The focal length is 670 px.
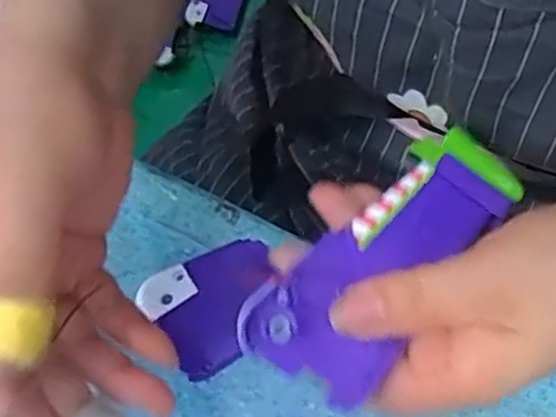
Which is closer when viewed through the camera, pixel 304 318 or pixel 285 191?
pixel 304 318

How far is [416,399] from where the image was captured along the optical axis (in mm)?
225

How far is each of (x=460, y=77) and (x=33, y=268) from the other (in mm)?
155

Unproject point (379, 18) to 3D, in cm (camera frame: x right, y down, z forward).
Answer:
(4.1, -7.2, 26.5)

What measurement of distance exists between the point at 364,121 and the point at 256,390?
0.148m

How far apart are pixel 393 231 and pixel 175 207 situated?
12.4 cm

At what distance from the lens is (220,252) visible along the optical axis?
0.314 meters

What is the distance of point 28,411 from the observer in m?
0.224

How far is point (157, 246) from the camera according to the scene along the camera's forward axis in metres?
0.325

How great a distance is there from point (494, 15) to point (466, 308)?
0.298 ft

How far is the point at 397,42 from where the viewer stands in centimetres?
27.0

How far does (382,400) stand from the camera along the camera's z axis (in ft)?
0.766

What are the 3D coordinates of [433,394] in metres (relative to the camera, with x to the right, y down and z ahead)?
(0.054, 0.064, 0.219)

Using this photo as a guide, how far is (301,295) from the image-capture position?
0.242 m

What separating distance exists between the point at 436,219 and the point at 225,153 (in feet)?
0.908

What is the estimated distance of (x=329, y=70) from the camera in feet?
1.191

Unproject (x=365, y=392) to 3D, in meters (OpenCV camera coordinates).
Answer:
(0.032, 0.065, 0.230)

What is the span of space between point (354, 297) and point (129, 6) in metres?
0.146

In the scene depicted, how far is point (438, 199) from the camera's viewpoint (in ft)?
0.831

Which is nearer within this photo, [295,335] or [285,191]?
[295,335]
